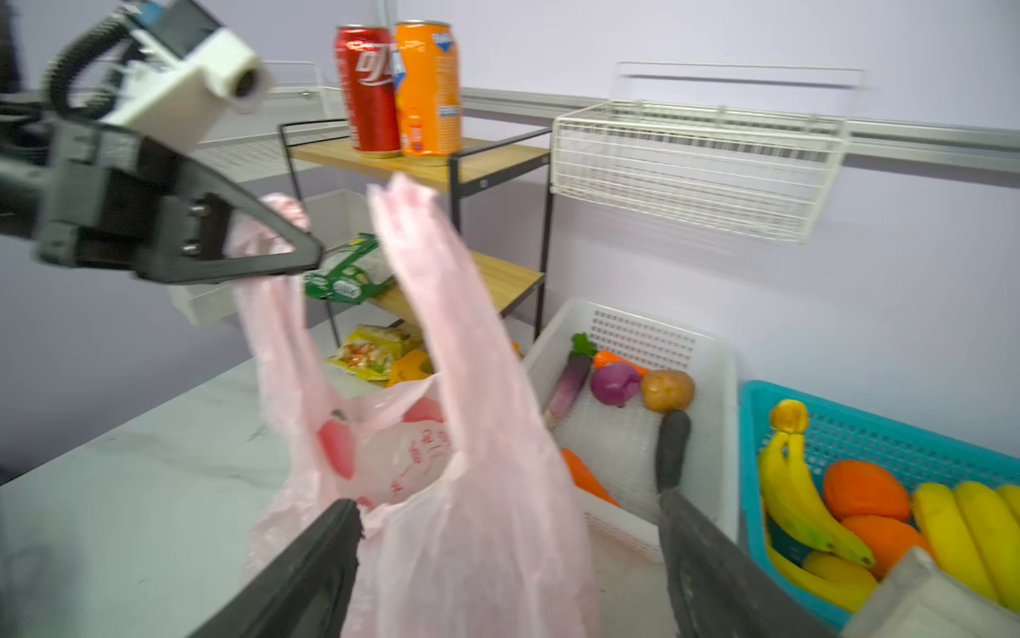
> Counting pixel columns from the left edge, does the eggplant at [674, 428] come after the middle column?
Yes.
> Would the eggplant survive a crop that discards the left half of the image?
Yes.
